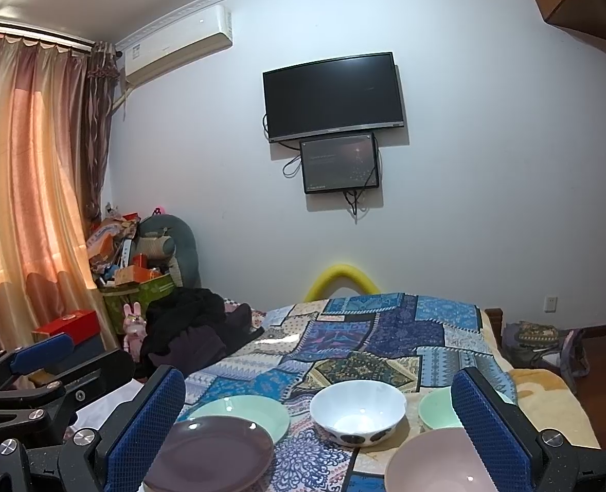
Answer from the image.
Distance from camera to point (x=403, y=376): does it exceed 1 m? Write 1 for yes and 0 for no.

0

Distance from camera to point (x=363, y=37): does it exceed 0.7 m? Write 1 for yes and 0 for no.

1

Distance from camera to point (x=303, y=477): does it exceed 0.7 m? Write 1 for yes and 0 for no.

0

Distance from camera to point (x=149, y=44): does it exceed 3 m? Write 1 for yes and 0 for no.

0

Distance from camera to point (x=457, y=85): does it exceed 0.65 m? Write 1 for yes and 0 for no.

1

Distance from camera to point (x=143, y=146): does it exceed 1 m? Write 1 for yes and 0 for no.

1

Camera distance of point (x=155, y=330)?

0.89 m.

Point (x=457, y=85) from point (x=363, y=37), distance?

They're about 0.59 m apart.

